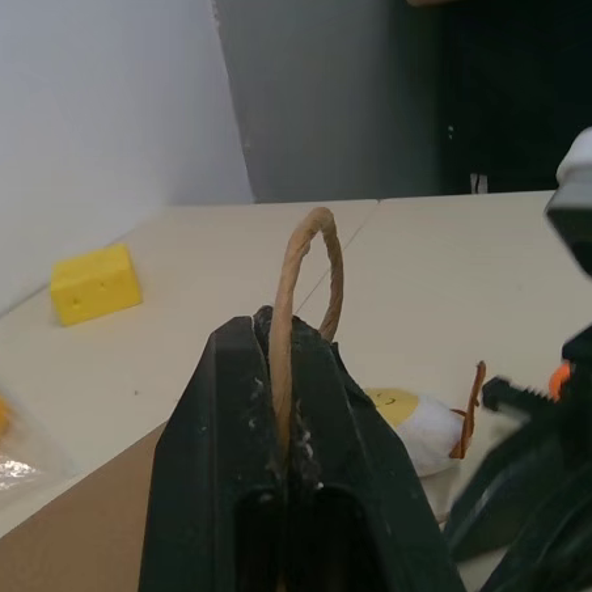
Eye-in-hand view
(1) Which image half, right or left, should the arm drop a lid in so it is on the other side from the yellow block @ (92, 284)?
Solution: right
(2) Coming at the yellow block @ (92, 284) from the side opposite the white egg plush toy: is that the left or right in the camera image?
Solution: left
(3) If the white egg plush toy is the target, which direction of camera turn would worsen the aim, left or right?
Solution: left
